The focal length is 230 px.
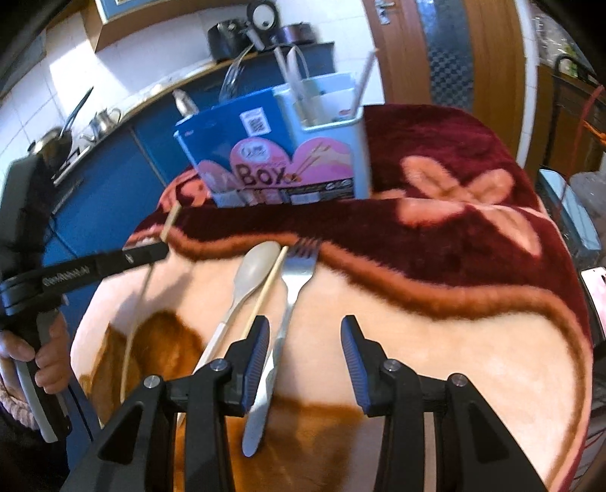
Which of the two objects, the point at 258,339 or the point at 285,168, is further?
the point at 285,168

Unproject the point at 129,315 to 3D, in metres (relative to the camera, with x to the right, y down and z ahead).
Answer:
(-0.194, 0.058, 0.201)

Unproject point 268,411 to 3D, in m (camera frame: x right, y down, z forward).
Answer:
(-0.021, 0.088, 0.115)

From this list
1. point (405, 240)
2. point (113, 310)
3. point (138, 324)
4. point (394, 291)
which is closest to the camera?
point (394, 291)

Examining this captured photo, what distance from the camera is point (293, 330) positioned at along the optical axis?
0.146 metres

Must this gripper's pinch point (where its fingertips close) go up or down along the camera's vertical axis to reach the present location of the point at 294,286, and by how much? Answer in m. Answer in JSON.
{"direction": "up", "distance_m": 0.020}

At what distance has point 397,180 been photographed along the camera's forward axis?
0.232m

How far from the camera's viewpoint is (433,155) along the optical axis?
222 mm

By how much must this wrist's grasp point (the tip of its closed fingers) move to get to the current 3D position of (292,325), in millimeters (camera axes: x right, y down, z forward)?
(-8, 4, 19)

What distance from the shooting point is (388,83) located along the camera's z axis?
989 mm

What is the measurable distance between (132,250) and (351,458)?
19.7cm

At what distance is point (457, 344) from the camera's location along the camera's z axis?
0.357ft

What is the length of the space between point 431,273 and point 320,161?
0.126 metres

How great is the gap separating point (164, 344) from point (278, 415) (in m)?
0.118

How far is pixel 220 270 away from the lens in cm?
19.8

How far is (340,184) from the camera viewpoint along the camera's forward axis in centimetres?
20.3

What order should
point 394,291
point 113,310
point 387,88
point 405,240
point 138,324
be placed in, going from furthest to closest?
point 387,88 > point 113,310 > point 138,324 > point 405,240 > point 394,291

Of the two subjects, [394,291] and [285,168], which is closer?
[394,291]

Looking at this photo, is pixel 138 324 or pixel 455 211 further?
pixel 138 324

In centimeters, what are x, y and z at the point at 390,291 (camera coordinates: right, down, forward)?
(5.6, 1.9, 14.3)

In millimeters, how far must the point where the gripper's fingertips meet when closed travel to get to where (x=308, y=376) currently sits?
31

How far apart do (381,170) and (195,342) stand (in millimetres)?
253

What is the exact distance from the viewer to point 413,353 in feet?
0.378

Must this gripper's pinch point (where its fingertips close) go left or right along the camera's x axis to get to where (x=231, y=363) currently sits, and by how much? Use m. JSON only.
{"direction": "left", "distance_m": 0.029}

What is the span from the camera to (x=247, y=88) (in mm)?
731

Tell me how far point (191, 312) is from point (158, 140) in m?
0.686

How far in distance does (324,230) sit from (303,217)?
2.9 cm
